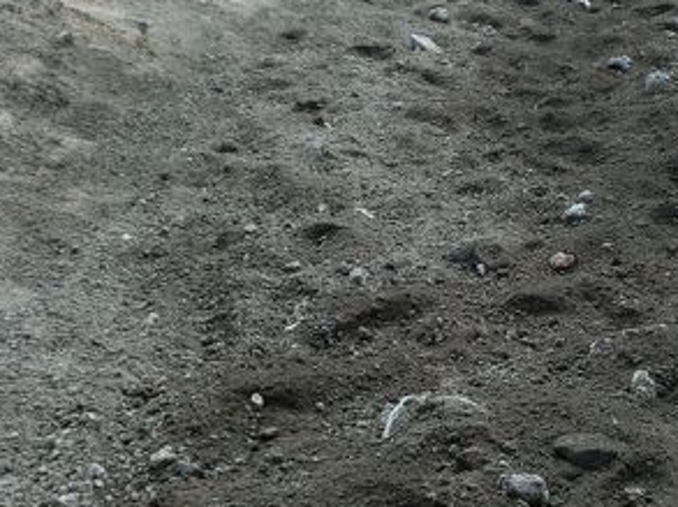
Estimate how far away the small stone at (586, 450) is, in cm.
468.4
